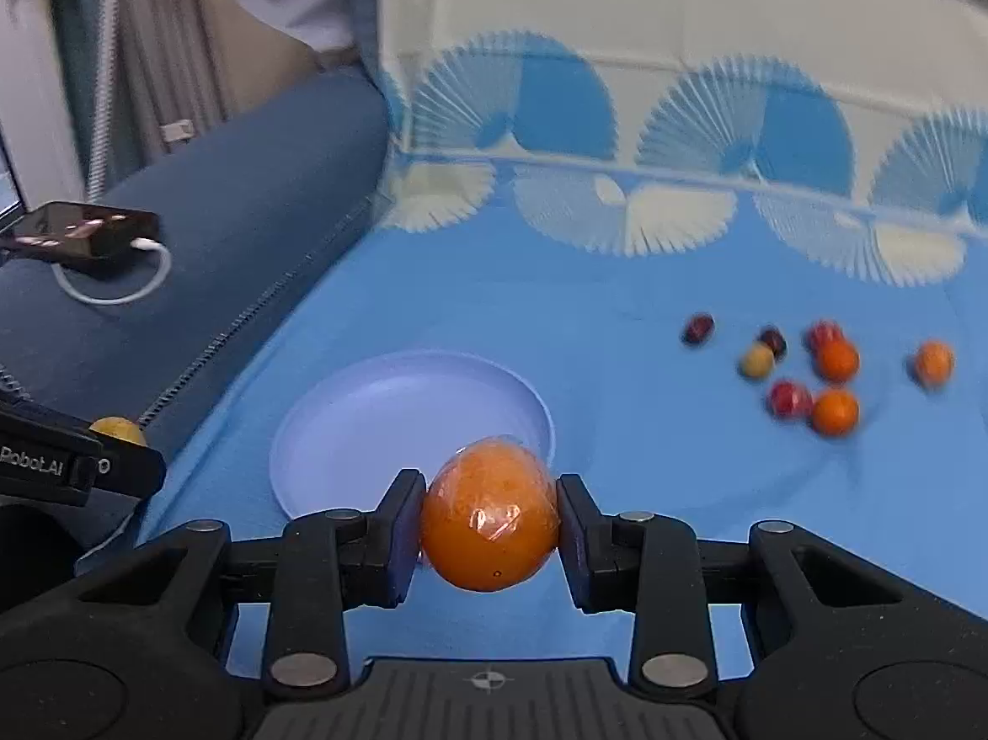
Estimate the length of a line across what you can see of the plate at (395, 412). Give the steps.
True size ≈ 20.2 cm
Edges: (269, 460), (535, 391)
Apparent size = √((535 − 269)² + (460 − 391)²) = 275 px
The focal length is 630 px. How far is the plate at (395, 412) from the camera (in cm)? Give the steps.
Distance from the camera = focal length × true size ÷ apparent size = 630 × 20.2 ÷ 275 = 46.3 cm
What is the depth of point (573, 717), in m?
0.05
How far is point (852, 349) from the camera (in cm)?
46.7
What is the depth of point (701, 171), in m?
0.74
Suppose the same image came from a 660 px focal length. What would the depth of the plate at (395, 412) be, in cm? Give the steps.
Distance from the camera = focal length × true size ÷ apparent size = 660 × 20.2 ÷ 275 = 48.5 cm
